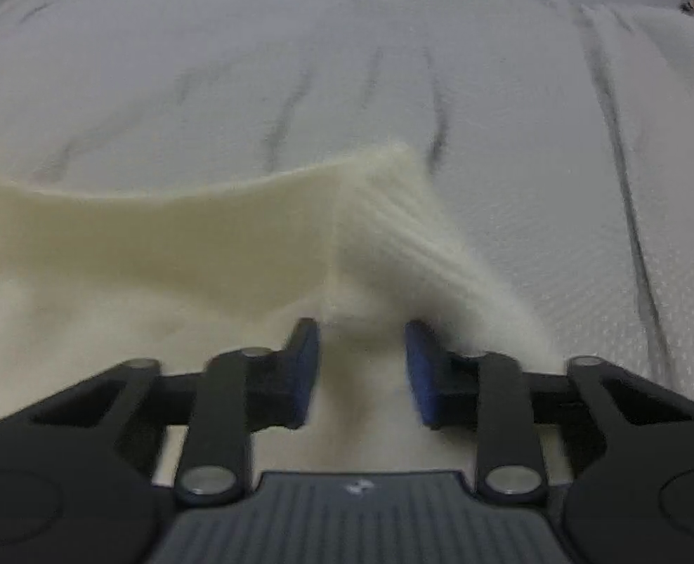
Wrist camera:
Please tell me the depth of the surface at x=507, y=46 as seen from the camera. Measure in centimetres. 34.9 centimetres
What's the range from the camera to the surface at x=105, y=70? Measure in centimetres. 37.3 centimetres
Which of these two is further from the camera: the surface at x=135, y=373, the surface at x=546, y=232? The surface at x=546, y=232
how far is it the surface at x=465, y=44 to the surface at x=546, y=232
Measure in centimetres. 18.3 centimetres
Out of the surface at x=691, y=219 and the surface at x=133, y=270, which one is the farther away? The surface at x=691, y=219
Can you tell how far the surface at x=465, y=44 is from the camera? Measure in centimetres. 35.1 centimetres
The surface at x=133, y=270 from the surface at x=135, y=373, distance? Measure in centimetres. 10.5 centimetres
